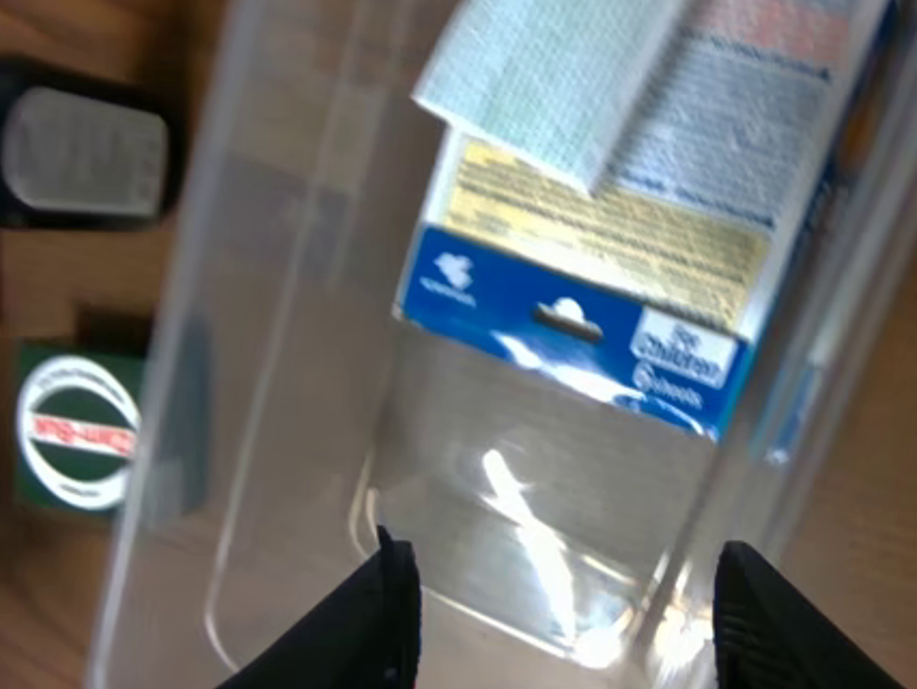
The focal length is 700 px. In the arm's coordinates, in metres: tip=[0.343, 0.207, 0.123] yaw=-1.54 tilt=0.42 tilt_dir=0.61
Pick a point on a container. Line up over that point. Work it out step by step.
Container: at (293, 453)
Going straight down, the gripper lands at: (665, 417)
Offset right in the picture ≈ -0.137 m
Offset up in the picture ≈ -0.021 m
Picture right, in the arm's axes = (cos(yaw), sin(yaw)) = (cos(-1.54), sin(-1.54)) = (0.031, -1.000)
Picture up, in the arm's axes = (-sin(yaw), cos(yaw)) = (1.000, 0.031)
Move = offset right × picture right + offset up × picture up = -0.137 × (0.031, -1.000) + (-0.021) × (1.000, 0.031) = (-0.025, 0.136) m
Goal = tip + move = (0.343, 0.207) + (-0.025, 0.136) = (0.318, 0.343) m
Length of the move = √((-0.025)² + 0.136²) = 0.138 m
Lined up already (within 0.02 m)? 0.138 ≥ 0.02, so no
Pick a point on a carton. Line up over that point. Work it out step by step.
Carton: at (577, 354)
Going straight down, the gripper lands at: (665, 417)
Offset right in the picture ≈ -0.021 m
Offset up in the picture ≈ 0.023 m
Picture right, in the arm's axes = (cos(yaw), sin(yaw)) = (cos(-1.54), sin(-1.54)) = (0.031, -1.000)
Picture up, in the arm's axes = (-sin(yaw), cos(yaw)) = (1.000, 0.031)
Move = offset right × picture right + offset up × picture up = -0.021 × (0.031, -1.000) + 0.023 × (1.000, 0.031) = (0.022, 0.022) m
Goal = tip + move = (0.343, 0.207) + (0.022, 0.022) = (0.365, 0.229) m
Length of the move = √(0.022² + 0.022²) = 0.031 m
Lined up already (within 0.02 m)? 0.031 ≥ 0.02, so no
